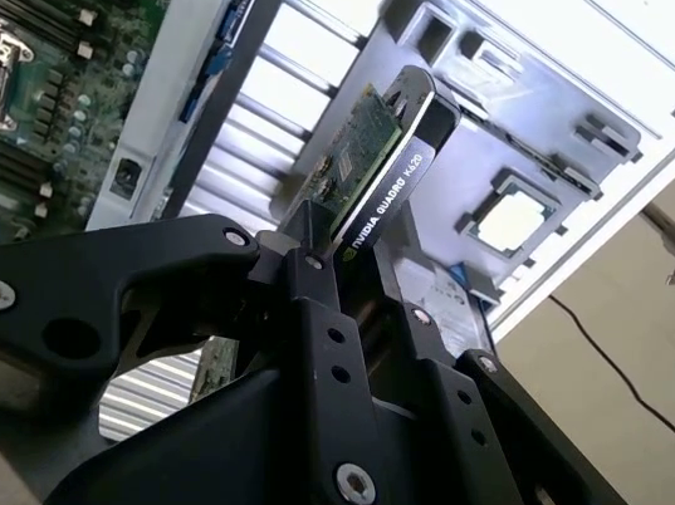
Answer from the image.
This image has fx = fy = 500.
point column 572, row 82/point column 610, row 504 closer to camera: point column 610, row 504
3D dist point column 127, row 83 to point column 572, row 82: 314 millimeters
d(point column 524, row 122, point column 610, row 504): 333 millimeters
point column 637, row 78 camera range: 363 millimeters
